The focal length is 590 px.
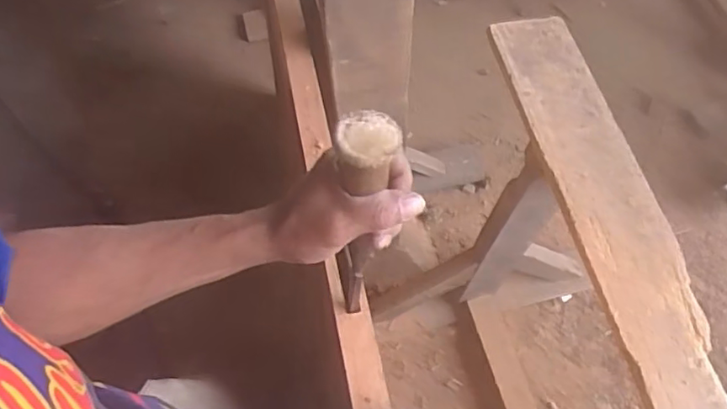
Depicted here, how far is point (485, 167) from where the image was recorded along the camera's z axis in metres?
1.72

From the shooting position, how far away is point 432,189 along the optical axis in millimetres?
1630

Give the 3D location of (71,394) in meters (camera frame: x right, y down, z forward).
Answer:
(-0.146, 0.095, 0.293)

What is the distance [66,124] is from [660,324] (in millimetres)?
2176

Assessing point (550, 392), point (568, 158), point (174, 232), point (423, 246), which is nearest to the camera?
point (174, 232)

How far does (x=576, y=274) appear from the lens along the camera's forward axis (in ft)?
4.90

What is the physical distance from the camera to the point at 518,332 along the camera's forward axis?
57.50 inches

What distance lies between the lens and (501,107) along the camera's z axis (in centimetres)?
191.6

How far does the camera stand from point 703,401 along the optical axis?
67.9 centimetres

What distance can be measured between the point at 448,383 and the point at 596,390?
34.2 centimetres

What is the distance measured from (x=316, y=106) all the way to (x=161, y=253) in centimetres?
37.6

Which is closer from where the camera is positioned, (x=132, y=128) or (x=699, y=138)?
(x=699, y=138)

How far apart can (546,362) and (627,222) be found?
0.73 meters

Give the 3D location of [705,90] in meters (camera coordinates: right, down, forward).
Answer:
(1.028, -0.343, 1.764)

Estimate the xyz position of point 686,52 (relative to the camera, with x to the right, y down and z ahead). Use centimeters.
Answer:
(100.6, -47.4, 183.1)

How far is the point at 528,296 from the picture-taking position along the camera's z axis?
1.51m

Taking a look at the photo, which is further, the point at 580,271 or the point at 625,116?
the point at 625,116

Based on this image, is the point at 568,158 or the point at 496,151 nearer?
the point at 568,158

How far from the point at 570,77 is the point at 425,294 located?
1.937ft

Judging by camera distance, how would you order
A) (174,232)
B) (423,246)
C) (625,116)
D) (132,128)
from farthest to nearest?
(132,128), (625,116), (423,246), (174,232)

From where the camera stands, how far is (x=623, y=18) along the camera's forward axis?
73.87 inches

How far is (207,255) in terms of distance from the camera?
17.84 inches

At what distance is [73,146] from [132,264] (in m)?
2.02
